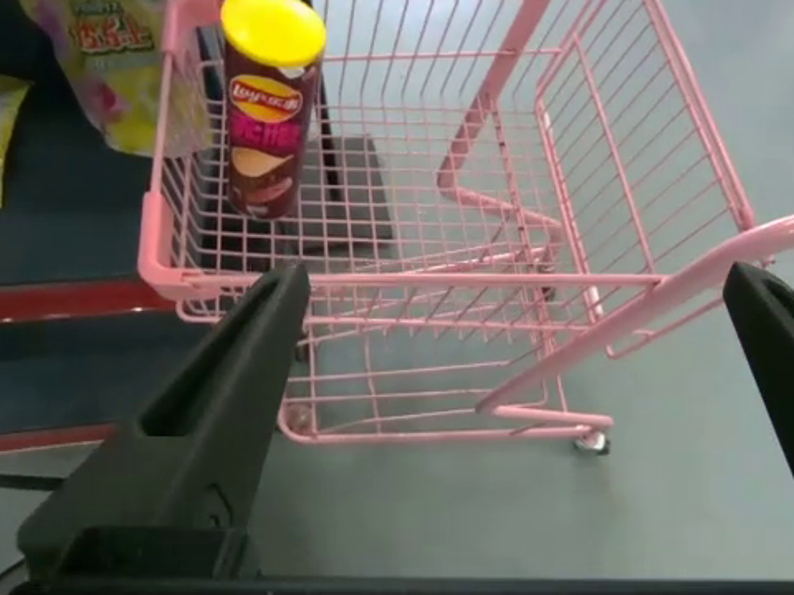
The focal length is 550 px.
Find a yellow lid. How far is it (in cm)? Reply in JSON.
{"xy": [273, 27], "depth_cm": 37.8}
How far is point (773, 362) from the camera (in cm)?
10.0
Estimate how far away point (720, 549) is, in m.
1.104
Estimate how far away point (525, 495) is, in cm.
108.1
